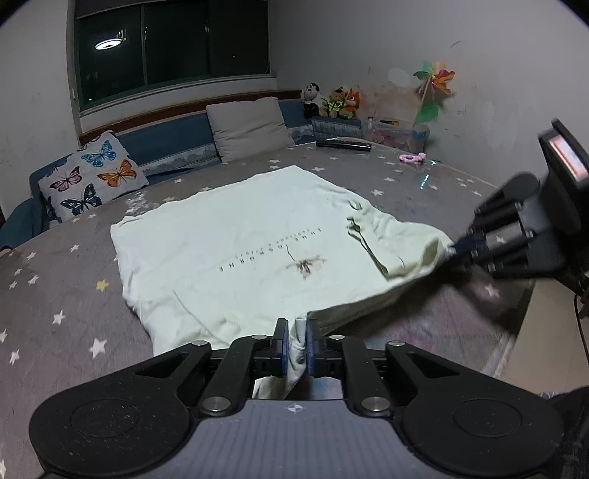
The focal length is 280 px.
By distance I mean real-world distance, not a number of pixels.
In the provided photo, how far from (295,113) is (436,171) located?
1823 millimetres

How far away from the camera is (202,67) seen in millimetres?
2110

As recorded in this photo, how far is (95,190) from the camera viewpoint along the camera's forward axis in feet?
3.82

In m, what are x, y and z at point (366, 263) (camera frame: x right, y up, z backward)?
(0.076, -0.005, -0.301)

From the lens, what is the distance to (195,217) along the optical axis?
40.5 centimetres

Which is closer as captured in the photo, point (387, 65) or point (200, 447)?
point (200, 447)

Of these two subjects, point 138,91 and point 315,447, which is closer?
point 315,447

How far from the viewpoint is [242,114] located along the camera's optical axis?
5.697ft

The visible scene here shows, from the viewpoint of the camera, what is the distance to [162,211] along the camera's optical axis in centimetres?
42.3

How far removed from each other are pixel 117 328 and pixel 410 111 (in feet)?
6.60

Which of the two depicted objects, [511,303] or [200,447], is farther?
[511,303]

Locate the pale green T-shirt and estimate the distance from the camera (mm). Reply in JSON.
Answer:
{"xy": [235, 236], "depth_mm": 358}

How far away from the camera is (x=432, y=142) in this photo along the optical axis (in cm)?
157.2

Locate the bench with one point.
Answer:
(55, 295)

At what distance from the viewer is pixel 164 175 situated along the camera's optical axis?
160.5 cm

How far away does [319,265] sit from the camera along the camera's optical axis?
0.987 feet

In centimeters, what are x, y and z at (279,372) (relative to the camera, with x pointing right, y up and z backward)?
(-0.7, -4.3, -9.8)

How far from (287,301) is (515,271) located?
0.21m

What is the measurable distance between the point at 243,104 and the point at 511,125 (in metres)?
1.78
